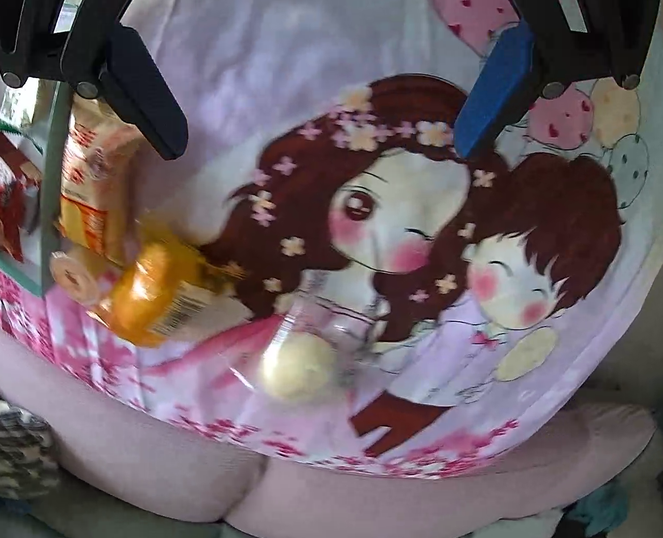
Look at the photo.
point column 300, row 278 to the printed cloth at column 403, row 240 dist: 7.0 centimeters.
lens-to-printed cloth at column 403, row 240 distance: 19.5 centimeters.
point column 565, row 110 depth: 14.8 centimeters.
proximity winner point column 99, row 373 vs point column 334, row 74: Point column 334, row 74.
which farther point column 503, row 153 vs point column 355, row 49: Point column 503, row 153.
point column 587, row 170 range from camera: 16.2 centimeters.
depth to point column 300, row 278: 20.5 centimeters.
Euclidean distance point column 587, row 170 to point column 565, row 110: 4.6 centimeters.
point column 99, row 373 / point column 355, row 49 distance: 37.2 centimeters.
